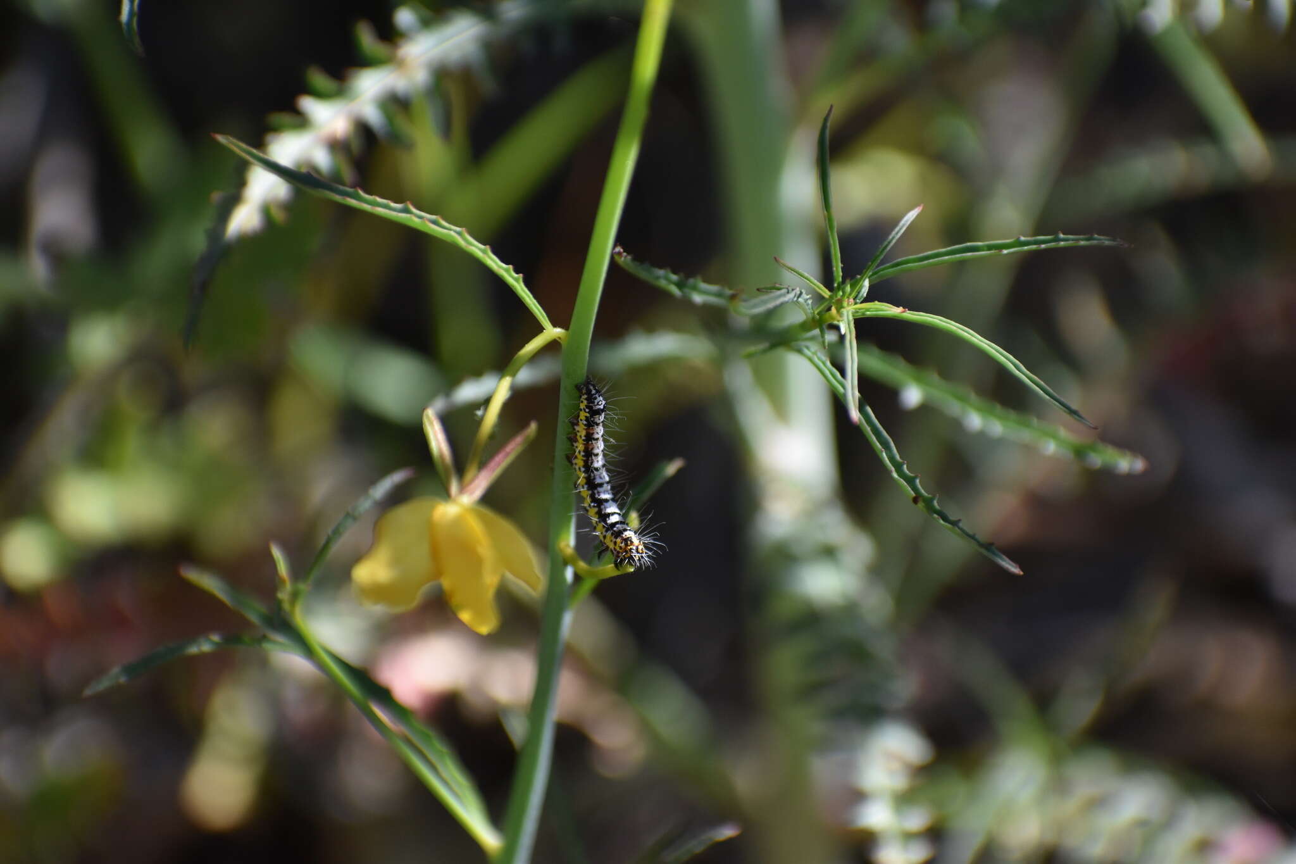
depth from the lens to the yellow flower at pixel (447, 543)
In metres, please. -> I'd estimate 0.124 metres.
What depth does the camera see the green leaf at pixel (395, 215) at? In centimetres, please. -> 11.2 centimetres from the camera.
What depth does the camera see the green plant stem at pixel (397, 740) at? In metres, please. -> Estimated at 0.129 metres.
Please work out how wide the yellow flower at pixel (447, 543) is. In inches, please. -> Roughly 0.6 inches.
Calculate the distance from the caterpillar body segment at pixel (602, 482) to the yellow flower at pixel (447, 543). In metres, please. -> They're about 0.024 metres apart.
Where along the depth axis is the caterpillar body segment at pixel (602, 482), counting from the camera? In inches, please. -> It's about 5.6 inches away.
